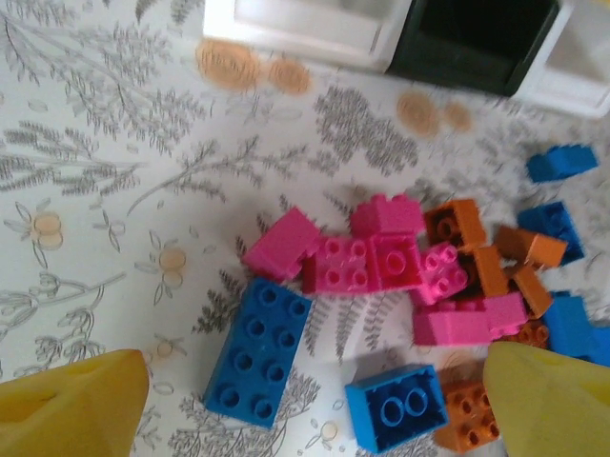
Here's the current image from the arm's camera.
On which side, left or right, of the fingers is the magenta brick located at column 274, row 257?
left

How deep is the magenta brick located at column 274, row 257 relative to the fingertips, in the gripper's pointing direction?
85 mm

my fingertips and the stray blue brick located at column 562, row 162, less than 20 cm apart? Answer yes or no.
no

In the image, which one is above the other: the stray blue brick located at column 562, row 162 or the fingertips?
the stray blue brick located at column 562, row 162

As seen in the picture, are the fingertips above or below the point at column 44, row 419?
above

